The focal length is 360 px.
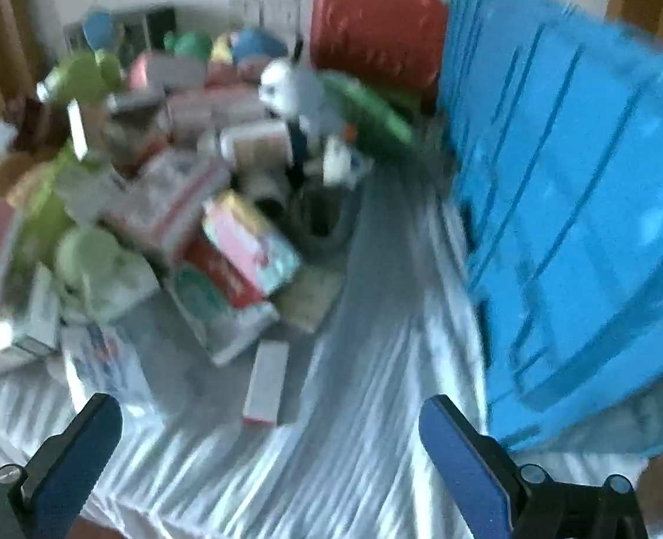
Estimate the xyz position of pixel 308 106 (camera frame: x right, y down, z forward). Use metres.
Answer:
(-0.020, -0.175, 0.361)

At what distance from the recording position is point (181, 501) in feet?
0.681

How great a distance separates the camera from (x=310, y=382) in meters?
0.278

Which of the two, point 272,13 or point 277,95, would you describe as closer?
point 277,95

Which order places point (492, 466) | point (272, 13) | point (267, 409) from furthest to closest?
point (272, 13) > point (267, 409) > point (492, 466)

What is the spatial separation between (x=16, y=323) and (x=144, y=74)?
329mm

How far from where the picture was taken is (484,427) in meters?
0.248

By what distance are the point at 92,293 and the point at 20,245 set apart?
0.327 ft

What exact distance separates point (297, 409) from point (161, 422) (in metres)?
0.109

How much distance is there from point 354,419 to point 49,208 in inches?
13.09

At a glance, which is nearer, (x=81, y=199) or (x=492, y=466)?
(x=492, y=466)

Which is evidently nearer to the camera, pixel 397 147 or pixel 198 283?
pixel 198 283

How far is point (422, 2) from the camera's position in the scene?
50.0 cm

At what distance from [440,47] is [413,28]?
0.058m

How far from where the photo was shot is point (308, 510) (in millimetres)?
214

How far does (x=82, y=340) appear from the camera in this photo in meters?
0.244

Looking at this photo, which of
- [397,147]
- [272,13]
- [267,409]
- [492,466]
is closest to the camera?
[492,466]

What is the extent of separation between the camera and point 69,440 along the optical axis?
0.064m

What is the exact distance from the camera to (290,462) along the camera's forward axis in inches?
9.30

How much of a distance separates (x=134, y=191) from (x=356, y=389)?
0.264 meters

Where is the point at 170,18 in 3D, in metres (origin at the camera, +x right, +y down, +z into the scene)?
(-0.345, -0.597, 0.630)

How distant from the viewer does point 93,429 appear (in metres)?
0.075

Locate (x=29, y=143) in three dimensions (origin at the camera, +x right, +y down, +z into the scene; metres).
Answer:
(-0.379, -0.172, 0.322)
